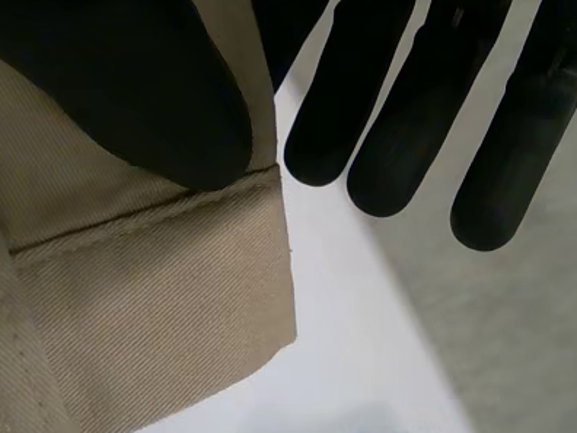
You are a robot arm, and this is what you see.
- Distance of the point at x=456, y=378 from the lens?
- 635 mm
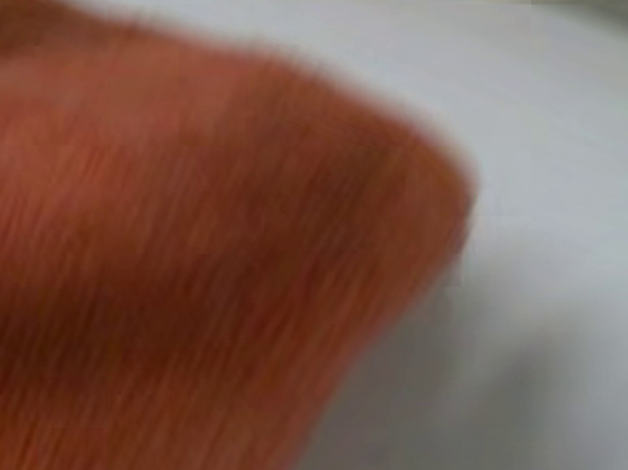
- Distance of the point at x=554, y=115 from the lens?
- 410 mm
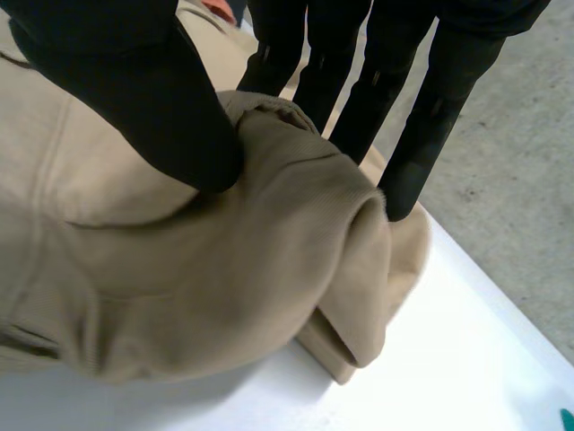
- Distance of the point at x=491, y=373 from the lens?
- 317 mm
